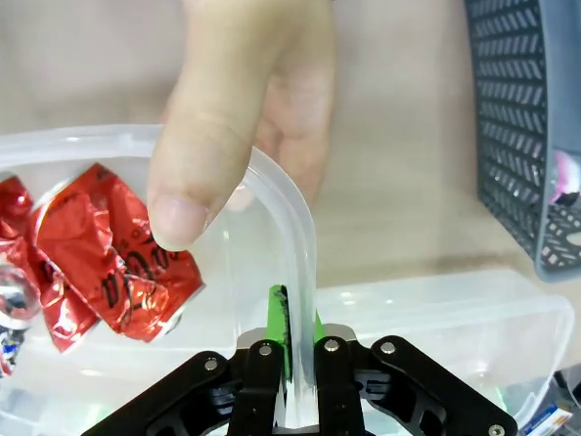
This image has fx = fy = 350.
* **range to the surface at (19, 41):** 25.8 centimetres
* **range to the surface at (460, 66):** 26.2 centimetres
* **range to the surface at (422, 241):** 32.2 centimetres
